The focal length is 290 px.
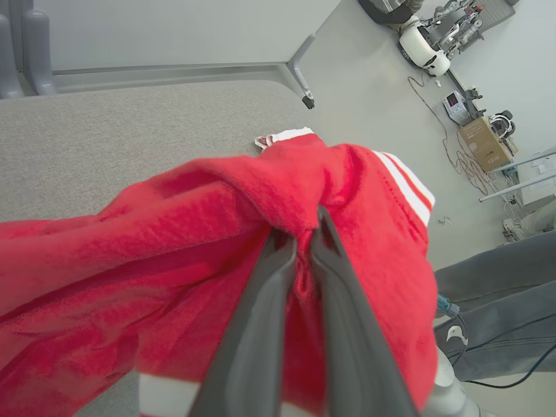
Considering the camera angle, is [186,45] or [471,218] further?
[471,218]

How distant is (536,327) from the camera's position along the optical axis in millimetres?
555

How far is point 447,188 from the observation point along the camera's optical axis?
6.090 feet

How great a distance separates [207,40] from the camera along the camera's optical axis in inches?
31.63

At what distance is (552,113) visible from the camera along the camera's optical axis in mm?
2412

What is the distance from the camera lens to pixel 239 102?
508 mm

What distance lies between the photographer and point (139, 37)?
2.180 ft

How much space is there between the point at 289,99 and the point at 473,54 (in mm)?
3085

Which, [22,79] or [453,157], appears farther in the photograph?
[453,157]

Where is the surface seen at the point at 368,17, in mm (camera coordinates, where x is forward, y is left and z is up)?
(2387, -803, 1698)

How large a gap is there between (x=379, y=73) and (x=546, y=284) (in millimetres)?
1908

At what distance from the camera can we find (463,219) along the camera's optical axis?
5.889 ft

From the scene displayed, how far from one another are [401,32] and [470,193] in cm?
160.5

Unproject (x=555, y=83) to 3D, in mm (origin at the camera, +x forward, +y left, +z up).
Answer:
(2322, -2555, 1149)

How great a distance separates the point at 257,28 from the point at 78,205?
0.81 metres

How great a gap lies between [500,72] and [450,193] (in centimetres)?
173.5

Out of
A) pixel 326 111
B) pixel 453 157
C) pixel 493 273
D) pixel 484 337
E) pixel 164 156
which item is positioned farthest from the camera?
pixel 453 157

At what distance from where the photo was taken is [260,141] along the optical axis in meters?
0.48

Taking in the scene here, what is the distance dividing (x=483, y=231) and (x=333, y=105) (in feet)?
4.63

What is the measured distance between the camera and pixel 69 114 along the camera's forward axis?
1.096 ft

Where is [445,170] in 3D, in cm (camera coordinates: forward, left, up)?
(198.6, -122.6, 27.7)

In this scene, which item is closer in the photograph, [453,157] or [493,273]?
[493,273]

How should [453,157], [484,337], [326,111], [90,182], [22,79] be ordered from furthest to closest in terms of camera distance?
[453,157] > [326,111] > [484,337] > [22,79] > [90,182]
